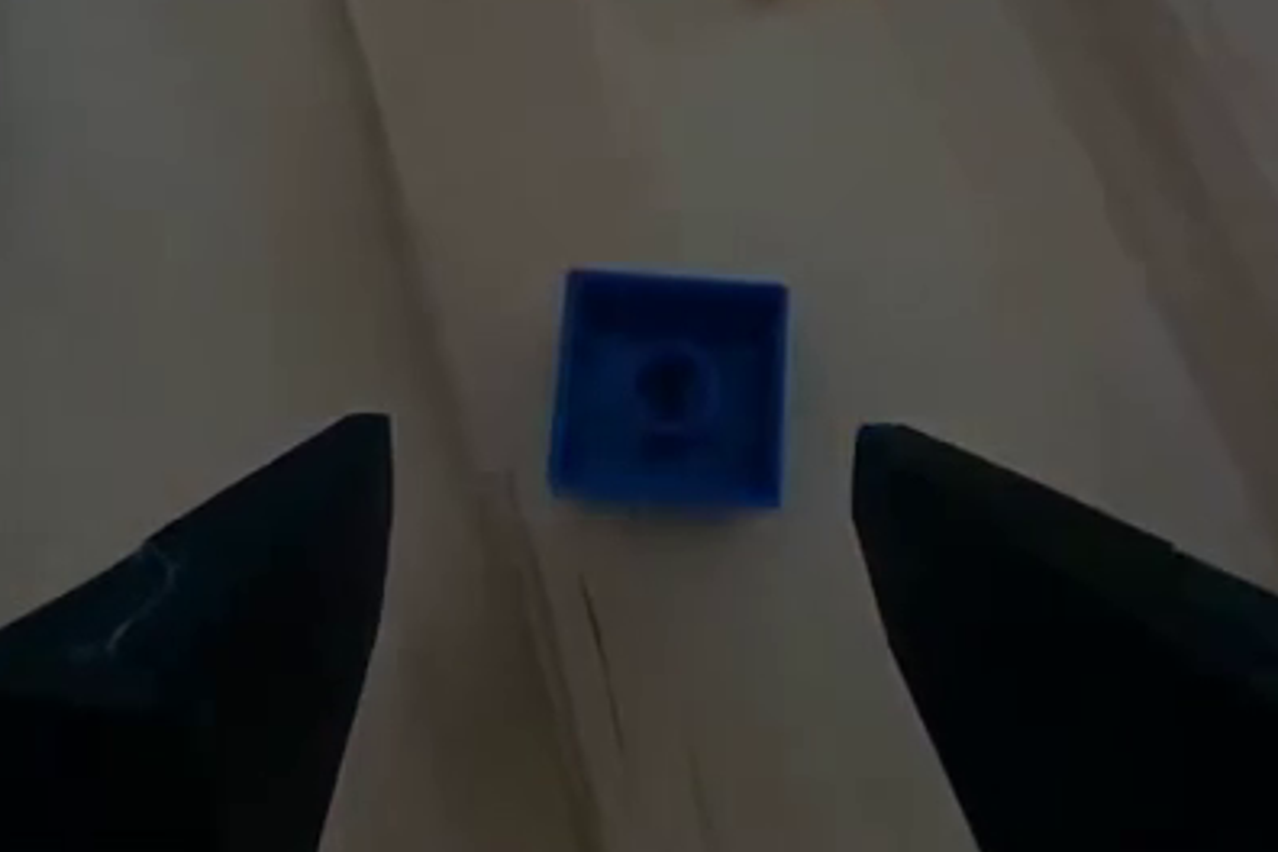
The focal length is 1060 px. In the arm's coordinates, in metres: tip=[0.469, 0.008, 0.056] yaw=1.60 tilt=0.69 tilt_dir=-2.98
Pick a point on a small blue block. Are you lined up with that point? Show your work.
Small blue block: at (672, 340)
Where the gripper would land if lowered straight down: (643, 505)
Offset right in the picture ≈ 0.005 m
Offset up in the picture ≈ 0.024 m
Picture right, in the arm's axes = (cos(yaw), sin(yaw)) = (cos(1.60), sin(1.60)) = (-0.029, 1.000)
Picture up, in the arm's axes = (-sin(yaw), cos(yaw)) = (-1.000, -0.029)
Move = offset right × picture right + offset up × picture up = 0.005 × (-0.029, 1.000) + 0.024 × (-1.000, -0.029) = (-0.024, 0.004) m
Target = tip + move = (0.469, 0.008) + (-0.024, 0.004) = (0.445, 0.012) m
Length of the move = √((-0.024)² + 0.004²) = 0.024 m
Lined up (within 0.02 m)? 0.024 ≥ 0.02, so no
